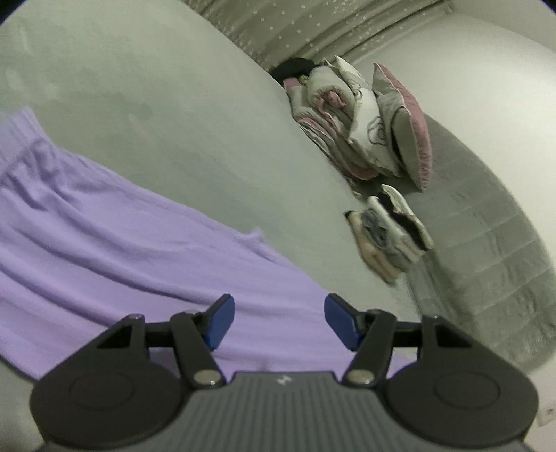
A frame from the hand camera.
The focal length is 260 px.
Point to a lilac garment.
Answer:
(104, 236)
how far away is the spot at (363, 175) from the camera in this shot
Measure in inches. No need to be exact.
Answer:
47in.
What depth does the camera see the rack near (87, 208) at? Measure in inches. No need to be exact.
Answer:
I can't spot any rack.
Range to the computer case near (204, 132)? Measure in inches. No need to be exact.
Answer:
I'd need a view that shows the computer case, and this one doesn't.
